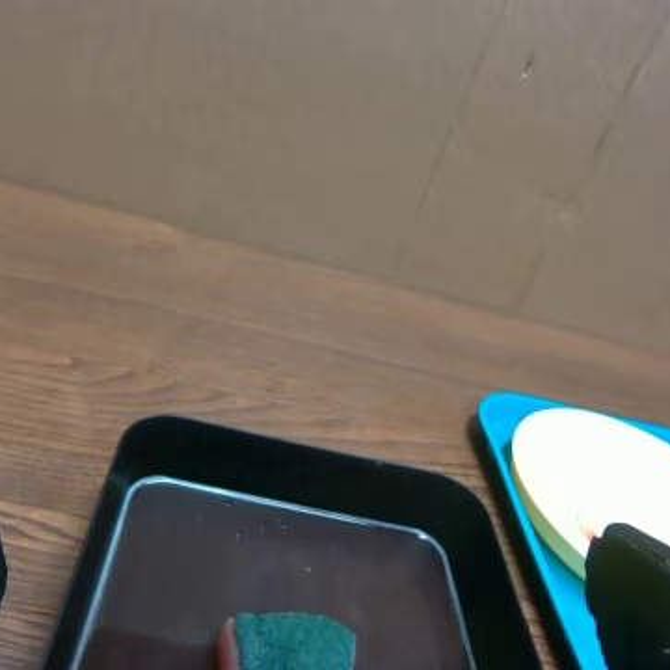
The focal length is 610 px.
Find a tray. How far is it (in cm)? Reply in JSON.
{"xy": [252, 523], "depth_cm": 30.9}
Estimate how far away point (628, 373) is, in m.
0.615
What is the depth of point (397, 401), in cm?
45.2
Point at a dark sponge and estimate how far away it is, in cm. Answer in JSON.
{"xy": [289, 641], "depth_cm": 23.1}
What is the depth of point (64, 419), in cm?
33.8
